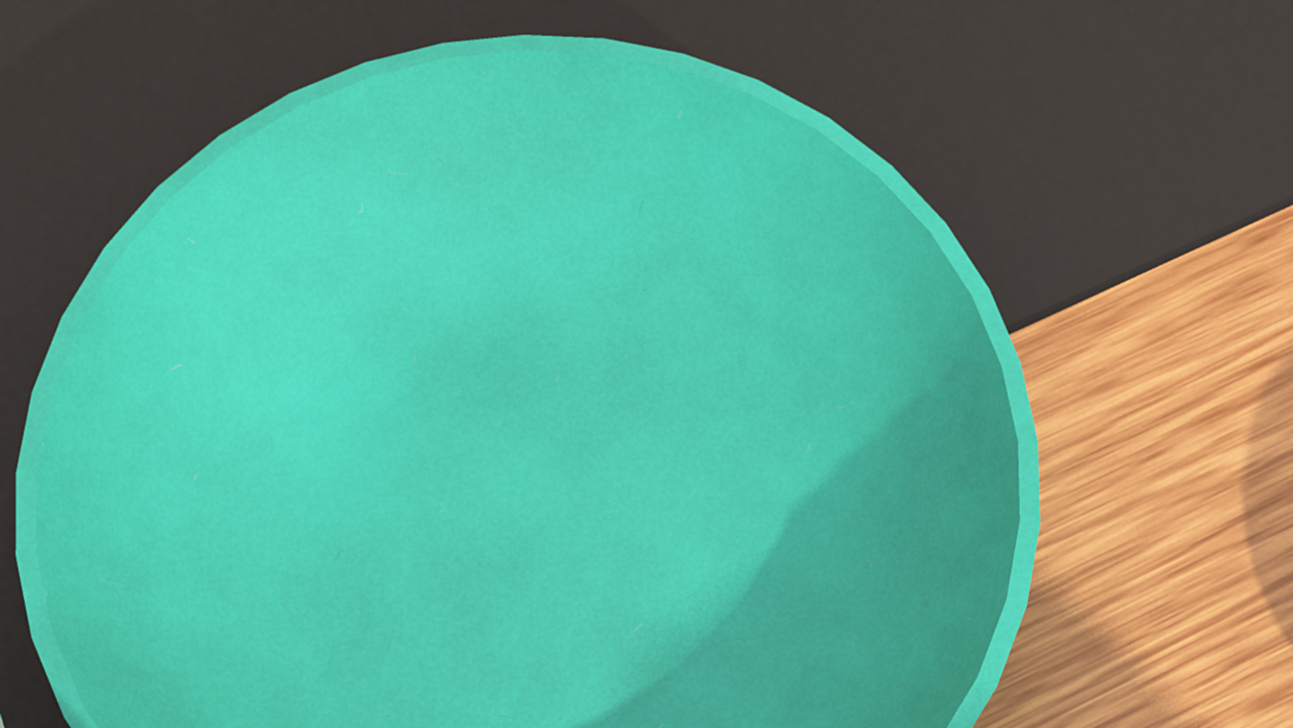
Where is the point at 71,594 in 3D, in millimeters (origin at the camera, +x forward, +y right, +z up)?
(329, -85, -34)

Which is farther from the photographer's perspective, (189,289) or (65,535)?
(189,289)

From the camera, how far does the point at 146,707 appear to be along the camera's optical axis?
32.7 centimetres

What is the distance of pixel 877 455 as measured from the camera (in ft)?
1.170

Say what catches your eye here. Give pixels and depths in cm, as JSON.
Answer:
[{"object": "bowl", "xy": [529, 418], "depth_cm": 36.8}]

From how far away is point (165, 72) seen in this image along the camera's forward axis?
40.5 centimetres

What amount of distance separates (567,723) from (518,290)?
0.076 metres

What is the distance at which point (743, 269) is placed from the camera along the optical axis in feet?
1.220

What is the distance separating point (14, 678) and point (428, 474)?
72 millimetres

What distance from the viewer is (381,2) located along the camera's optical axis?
41.2 centimetres

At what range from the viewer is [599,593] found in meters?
0.354

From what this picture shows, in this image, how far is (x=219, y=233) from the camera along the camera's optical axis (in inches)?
14.23

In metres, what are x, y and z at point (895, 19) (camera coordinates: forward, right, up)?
(0.411, 0.046, 0.063)

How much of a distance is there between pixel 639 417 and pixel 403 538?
0.043 m

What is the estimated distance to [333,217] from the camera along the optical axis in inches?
14.59

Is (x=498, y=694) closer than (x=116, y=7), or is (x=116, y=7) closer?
(x=498, y=694)

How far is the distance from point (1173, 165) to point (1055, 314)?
0.039m

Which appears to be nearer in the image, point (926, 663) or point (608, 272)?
point (926, 663)
